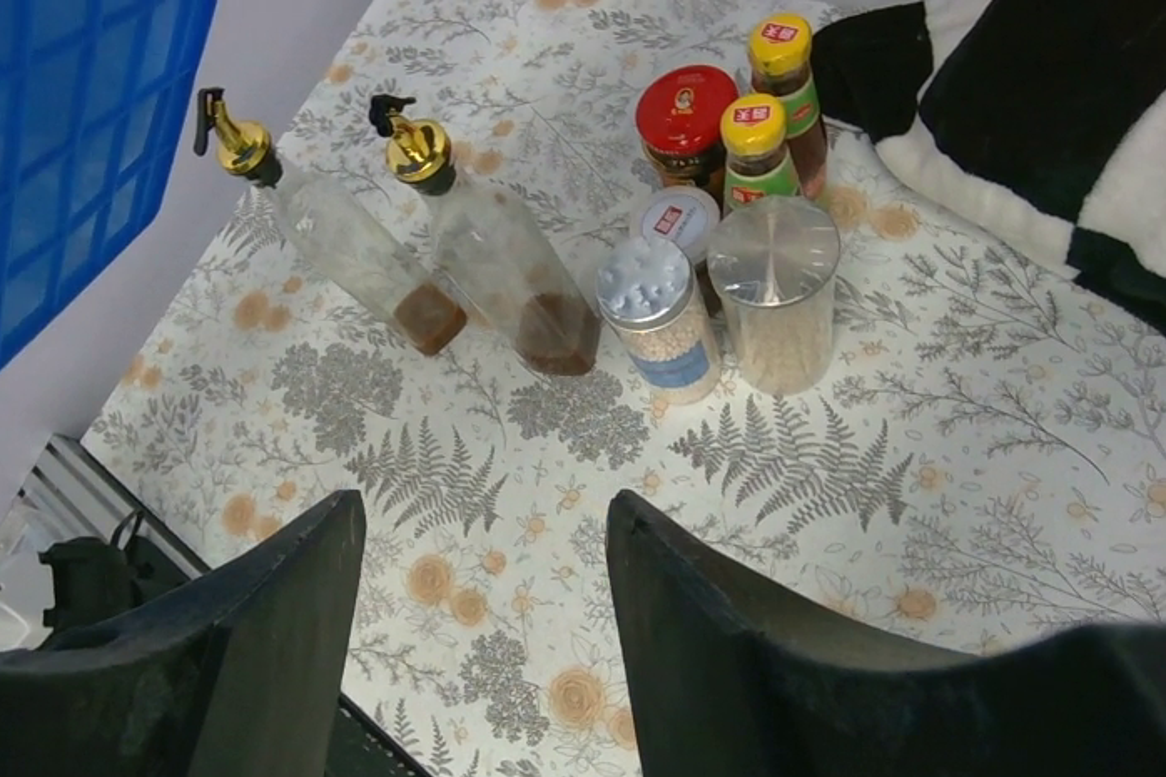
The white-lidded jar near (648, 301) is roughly 52 mm across.
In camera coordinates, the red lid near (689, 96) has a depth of 469 mm.
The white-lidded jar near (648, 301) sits 419 mm from the camera.
